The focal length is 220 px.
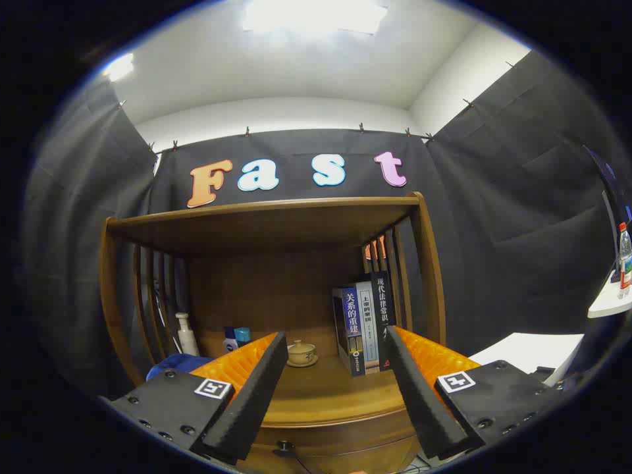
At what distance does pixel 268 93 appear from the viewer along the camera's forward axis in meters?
1.606

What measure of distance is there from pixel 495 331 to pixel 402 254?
989 millimetres

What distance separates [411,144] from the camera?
1406 mm

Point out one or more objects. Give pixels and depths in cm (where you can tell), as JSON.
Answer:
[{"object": "countertop", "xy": [327, 392], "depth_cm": 32.0}, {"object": "closed drawer", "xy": [327, 434]}, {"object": "small lidded cup", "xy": [301, 353], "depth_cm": 45.9}]

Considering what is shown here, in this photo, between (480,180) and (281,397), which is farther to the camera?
(480,180)

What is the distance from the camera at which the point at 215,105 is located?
153.9 centimetres

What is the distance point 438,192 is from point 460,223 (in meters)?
0.297

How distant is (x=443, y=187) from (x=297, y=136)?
3.574 ft

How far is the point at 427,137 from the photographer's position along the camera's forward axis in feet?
4.795

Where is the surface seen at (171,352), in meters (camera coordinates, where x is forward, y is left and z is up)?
(0.357, 0.361, -0.311)

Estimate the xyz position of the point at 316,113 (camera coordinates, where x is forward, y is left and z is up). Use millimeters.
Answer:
(1594, 15, 1239)

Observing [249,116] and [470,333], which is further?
[249,116]

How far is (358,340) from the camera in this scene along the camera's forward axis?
396mm

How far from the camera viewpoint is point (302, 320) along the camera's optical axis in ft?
1.899

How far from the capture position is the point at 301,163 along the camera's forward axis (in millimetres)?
1203

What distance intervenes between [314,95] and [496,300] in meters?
2.423

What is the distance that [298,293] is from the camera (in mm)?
603
